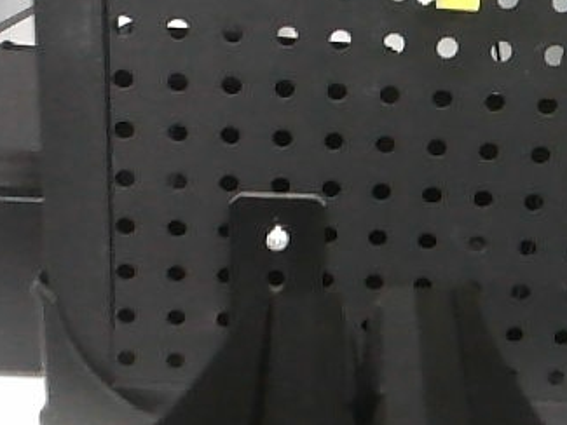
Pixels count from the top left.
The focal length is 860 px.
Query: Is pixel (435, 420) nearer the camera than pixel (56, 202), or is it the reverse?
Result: pixel (435, 420)
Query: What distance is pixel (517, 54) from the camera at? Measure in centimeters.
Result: 24.6 cm
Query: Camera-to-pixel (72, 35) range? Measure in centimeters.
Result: 25.3 cm
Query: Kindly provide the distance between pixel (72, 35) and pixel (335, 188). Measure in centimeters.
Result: 9.2 cm
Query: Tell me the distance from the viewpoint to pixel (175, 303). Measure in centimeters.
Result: 28.7 cm
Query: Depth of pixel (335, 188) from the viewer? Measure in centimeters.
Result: 27.3 cm
